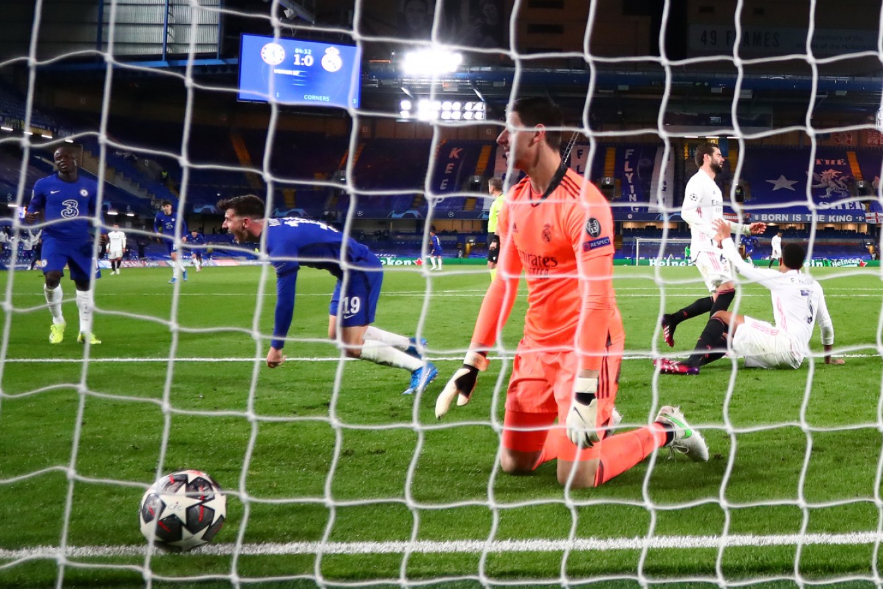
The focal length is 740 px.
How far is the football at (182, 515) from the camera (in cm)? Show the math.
Edge pixels: (138, 511), (226, 511)
True size: about 30.0 cm
Apparent size = 226 - 138 = 88 px
Depth = focal length * true size / apparent size = 740 * 30.0 / 88 = 252.3 cm
